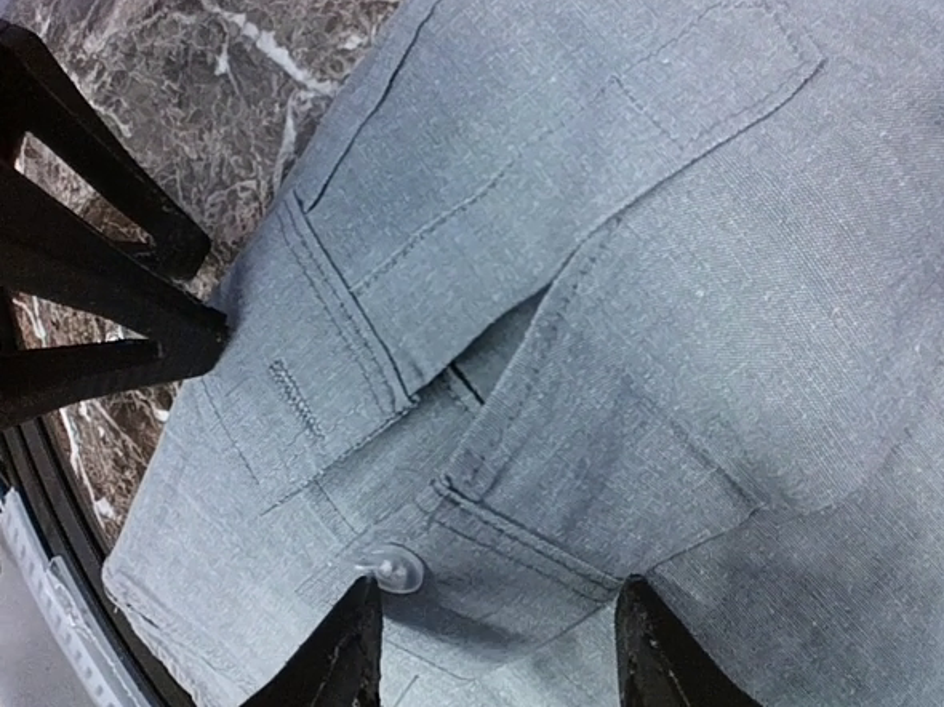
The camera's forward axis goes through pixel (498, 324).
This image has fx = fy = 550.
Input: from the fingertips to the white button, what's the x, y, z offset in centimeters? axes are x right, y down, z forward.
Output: (-2.4, 0.2, 2.0)
